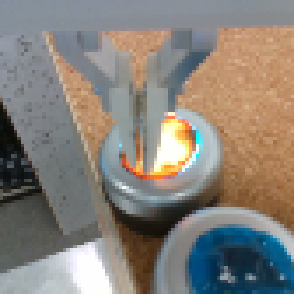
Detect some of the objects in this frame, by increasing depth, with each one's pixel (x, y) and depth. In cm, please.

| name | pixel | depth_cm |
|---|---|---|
| blue gel | [222, 260] | 14.6 |
| white bowl | [173, 257] | 15.3 |
| silver metal container | [169, 197] | 17.7 |

